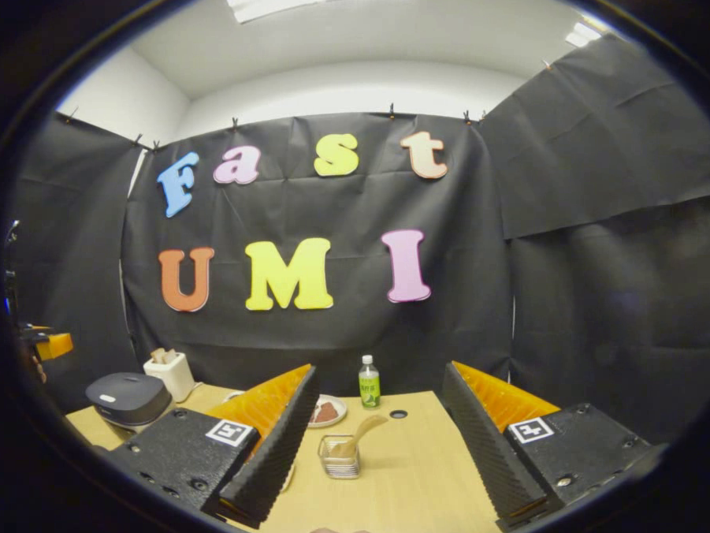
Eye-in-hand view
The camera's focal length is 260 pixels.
How far is pixel column 473, row 362 from me, looking through this camera in mm? No need to be exact.
=> 905
How far does pixel column 200, row 238 sit from pixel column 543, row 371 in mm? No need to be exact.
=> 1567
Give me the range from the camera to pixel column 328, row 214. Report lengths in mm. No need to be exact.
=> 1020
Depth to pixel column 321, row 240, please. Report lengths in mm. No need to be exact.
=> 1003
distance from pixel column 347, row 194 to pixel column 328, row 214 in mm? No need to be exact.
=> 129
What distance separates pixel column 385, row 240 from the camera in mm? No need to be exact.
=> 972
